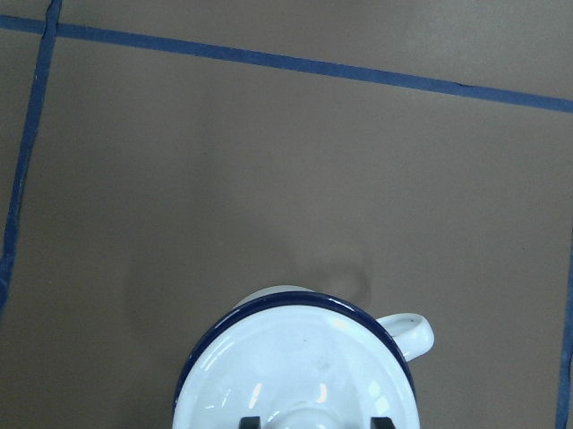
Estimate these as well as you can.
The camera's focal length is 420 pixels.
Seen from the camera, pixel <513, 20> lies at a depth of 317 millimetres.
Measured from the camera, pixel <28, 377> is 278 millimetres away.
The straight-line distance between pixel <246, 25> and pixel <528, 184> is 239 millimetres.
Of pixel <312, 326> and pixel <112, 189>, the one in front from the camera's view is pixel <312, 326>.
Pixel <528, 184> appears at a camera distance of 308 millimetres.
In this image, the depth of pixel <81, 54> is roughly 296 millimetres.
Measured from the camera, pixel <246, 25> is 304 millimetres away.
